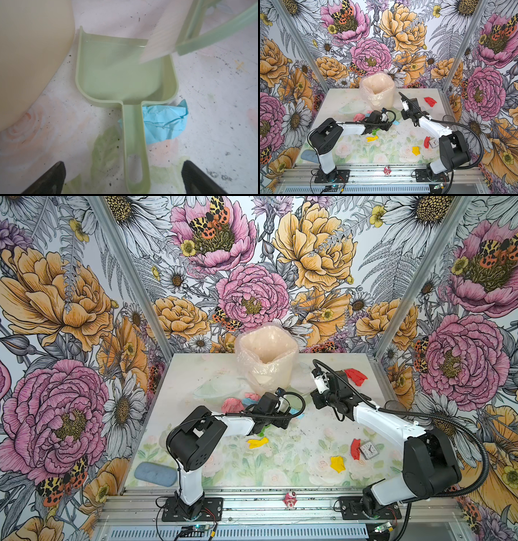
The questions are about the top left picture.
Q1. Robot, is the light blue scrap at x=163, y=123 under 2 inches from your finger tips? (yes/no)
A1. no

